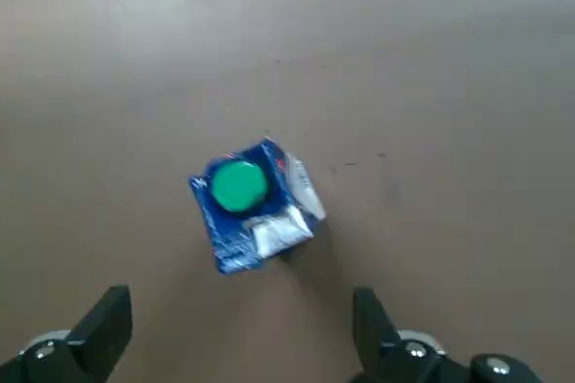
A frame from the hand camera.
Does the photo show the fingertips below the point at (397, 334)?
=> No.
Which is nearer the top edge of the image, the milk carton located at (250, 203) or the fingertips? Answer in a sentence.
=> The milk carton located at (250, 203) is closer to the top edge than the fingertips.
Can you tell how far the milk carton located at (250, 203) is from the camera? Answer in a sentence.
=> The z-distance from the camera to the milk carton is 242 mm.
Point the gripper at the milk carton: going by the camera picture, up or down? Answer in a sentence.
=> As shown by the wrist cam, the gripper reaches the milk carton in aim by moving up.
